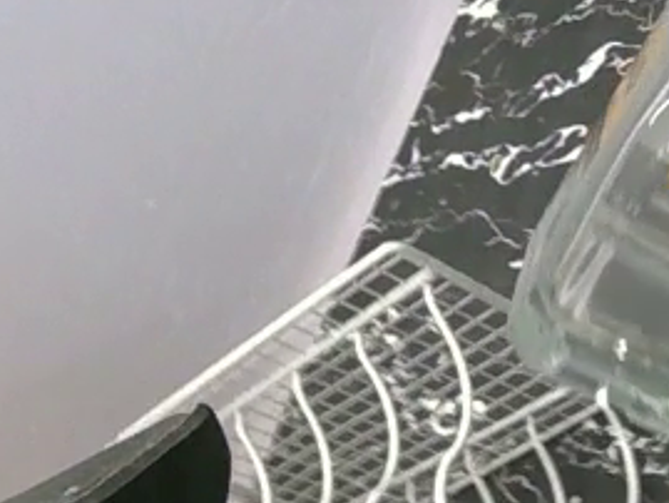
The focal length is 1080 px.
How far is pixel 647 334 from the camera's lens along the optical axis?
9.28 inches

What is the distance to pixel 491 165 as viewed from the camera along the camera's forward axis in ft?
2.146

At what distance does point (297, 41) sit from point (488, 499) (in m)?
0.370

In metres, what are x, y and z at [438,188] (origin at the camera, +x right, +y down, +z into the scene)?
(0.069, -0.040, 0.693)

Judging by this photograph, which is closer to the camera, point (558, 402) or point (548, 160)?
point (558, 402)

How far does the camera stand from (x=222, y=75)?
2.396 feet

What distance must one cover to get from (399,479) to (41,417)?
246 mm

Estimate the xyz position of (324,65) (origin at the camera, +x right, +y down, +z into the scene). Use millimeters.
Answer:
(-3, -127, 763)

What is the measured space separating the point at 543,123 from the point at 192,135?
9.02 inches

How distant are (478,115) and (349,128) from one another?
0.112 metres

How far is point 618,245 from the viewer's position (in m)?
0.226

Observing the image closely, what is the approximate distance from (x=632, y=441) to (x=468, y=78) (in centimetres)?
33.6

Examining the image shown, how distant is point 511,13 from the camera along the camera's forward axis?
71.9 centimetres

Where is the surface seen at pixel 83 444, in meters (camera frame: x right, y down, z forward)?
(-0.149, 0.119, 0.693)

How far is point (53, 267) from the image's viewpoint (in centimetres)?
68.4

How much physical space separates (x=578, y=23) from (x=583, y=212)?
0.452 m

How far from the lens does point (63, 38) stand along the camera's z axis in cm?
68.8

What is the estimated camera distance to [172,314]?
71.8 cm

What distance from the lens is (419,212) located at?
2.296 feet
